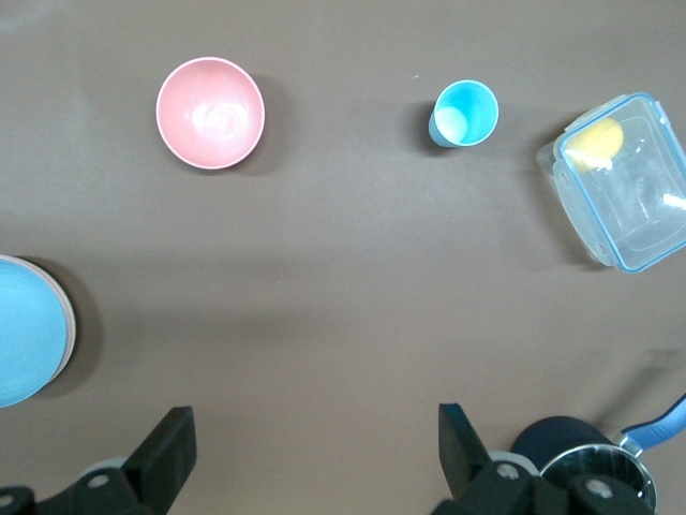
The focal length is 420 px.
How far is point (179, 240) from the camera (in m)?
0.58
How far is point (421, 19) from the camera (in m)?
0.56
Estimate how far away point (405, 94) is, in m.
0.57
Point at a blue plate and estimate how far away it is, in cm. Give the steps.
Position in the image: (36, 315)
Edges: (37, 267), (37, 391)
Apparent span = 391 - 267 = 124 px
Actual span ≈ 16.8 cm
Depth = focal length · actual span / apparent span = 420 · 16.8 / 124 = 56.9 cm
